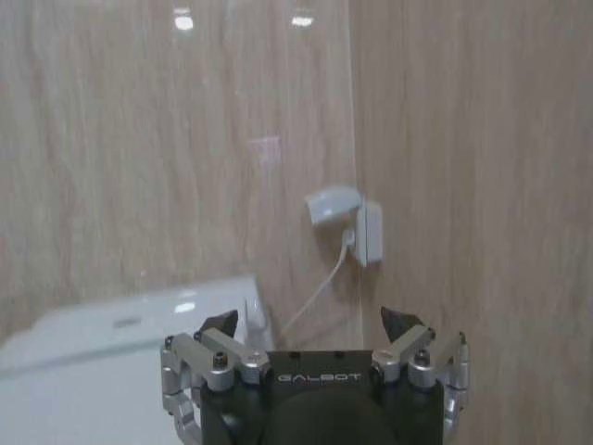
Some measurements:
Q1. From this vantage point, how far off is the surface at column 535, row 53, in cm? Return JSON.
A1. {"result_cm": 24.8}

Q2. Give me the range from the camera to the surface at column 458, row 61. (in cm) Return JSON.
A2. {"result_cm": 34.2}

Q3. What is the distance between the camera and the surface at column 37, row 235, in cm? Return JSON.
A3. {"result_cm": 62.1}

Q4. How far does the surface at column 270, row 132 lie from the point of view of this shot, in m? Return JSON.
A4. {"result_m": 0.685}

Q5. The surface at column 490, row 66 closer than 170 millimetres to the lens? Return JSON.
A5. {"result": false}

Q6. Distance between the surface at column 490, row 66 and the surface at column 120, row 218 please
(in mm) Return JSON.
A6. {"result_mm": 691}

